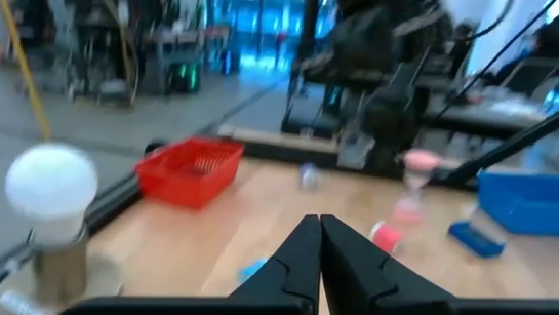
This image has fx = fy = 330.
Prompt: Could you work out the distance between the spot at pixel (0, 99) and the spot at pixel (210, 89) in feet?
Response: approx. 8.4 ft

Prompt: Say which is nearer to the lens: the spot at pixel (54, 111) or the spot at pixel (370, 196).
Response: the spot at pixel (370, 196)

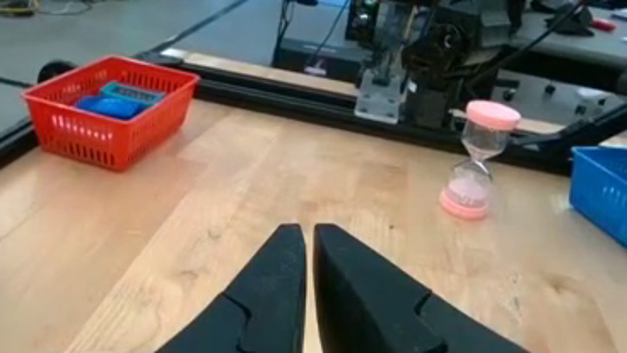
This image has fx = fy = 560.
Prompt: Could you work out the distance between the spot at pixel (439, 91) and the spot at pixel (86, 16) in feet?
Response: approx. 12.3 ft

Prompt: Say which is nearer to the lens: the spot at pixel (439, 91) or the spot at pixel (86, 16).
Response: the spot at pixel (439, 91)

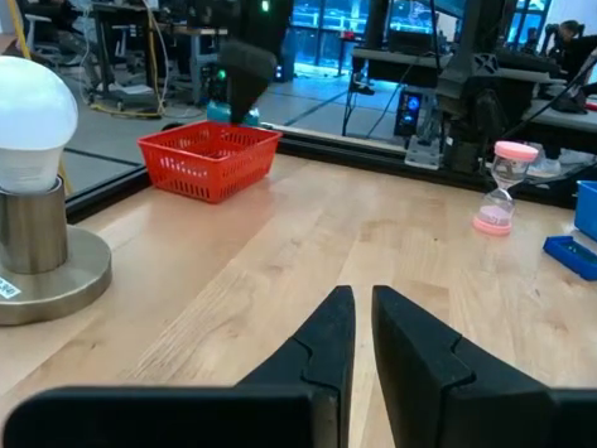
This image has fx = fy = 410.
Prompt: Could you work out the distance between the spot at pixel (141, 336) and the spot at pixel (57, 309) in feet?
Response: approx. 0.2 ft

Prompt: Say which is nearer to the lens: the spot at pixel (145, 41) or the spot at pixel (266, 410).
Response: the spot at pixel (266, 410)

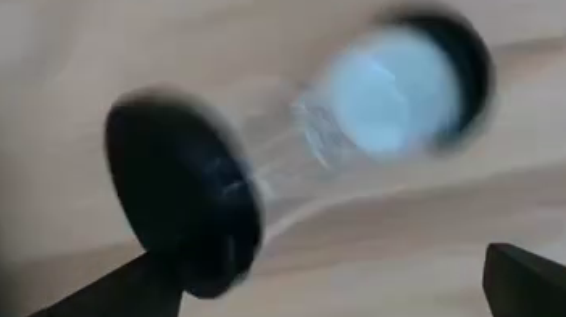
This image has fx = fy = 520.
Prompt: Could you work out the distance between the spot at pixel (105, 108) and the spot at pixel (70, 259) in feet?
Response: approx. 0.2 ft

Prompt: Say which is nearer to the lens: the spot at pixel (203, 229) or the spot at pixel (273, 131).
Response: the spot at pixel (203, 229)

